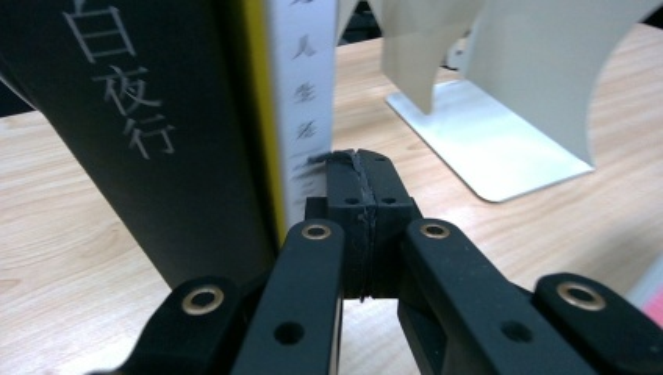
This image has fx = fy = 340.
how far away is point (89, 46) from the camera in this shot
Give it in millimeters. I'd say 61 mm.
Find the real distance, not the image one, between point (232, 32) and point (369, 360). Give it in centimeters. Around 13.3 cm.
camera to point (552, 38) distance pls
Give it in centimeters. It's 22.0 cm away.
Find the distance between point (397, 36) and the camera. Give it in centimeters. 24.5 cm from the camera.
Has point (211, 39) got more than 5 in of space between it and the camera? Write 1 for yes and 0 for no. 0
